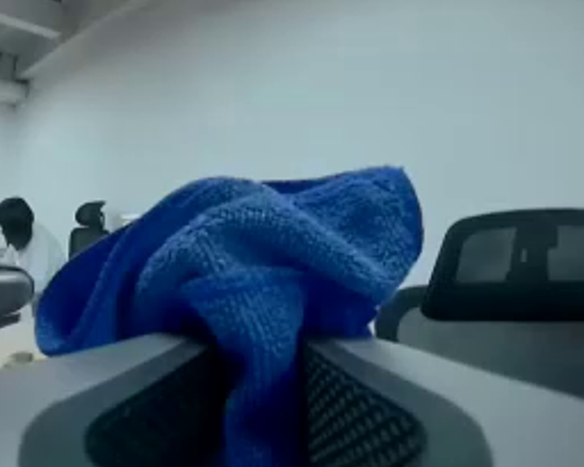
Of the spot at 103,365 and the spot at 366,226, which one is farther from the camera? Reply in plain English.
In this photo, of the spot at 366,226 and the spot at 103,365, the more distant one is the spot at 366,226.

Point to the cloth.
236,260

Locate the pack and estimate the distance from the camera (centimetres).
No pack in view, so I can't say.

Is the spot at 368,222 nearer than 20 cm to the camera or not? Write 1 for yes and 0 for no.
1

